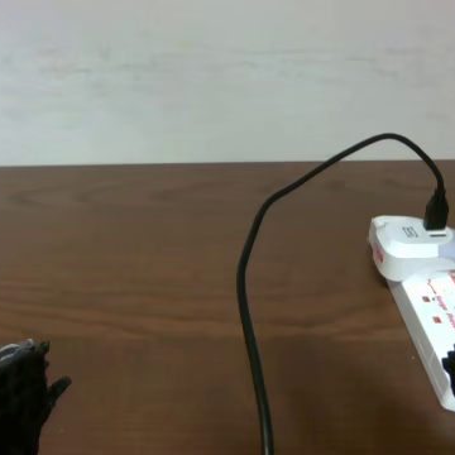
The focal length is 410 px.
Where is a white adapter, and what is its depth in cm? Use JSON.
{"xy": [418, 254], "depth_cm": 32.8}
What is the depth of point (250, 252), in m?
0.415
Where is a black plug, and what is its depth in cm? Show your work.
Pixel: (436, 215)
Endpoints: (436, 190), (436, 229)
Span in the image = 229 - 190 = 39 px
Actual span ~ 3.2 cm
Depth = focal length * actual span / span in the image = 410 * 3.2 / 39 = 33.6 cm
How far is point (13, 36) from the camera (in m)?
0.542
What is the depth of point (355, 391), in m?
0.277
